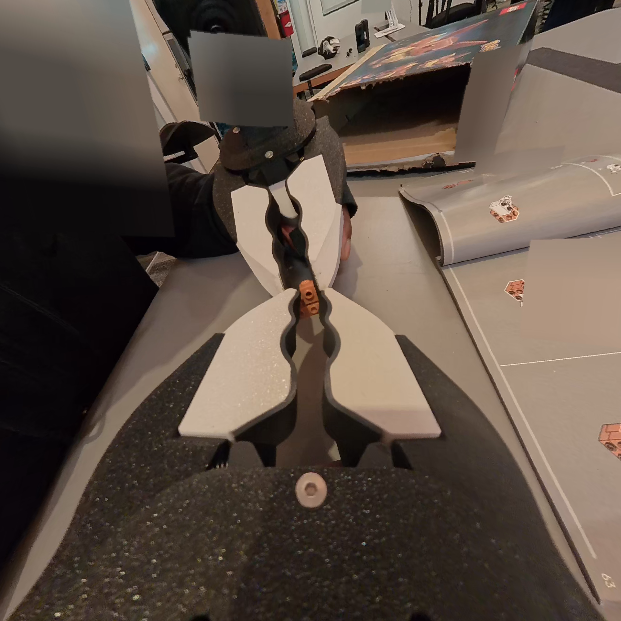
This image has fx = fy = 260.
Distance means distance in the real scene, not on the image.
From the spot at pixel <252, 369> to the spot at pixel <272, 462> it is 10.9 centimeters.
The image puts the spot at pixel <272, 462> at a depth of 15.9 centimeters.
The straight-line distance between the spot at pixel <439, 72> and the spot at pixel <201, 484> is 65.6 centimeters.
As far as I can tell, the spot at pixel <423, 447> is 6.1 centimeters from the camera.
The spot at pixel <52, 554> sits 16.4 centimeters from the camera.
In terms of distance to the camera, between the spot at pixel <221, 194> and the spot at pixel <439, 72> the larger belongs to the spot at pixel <439, 72>.
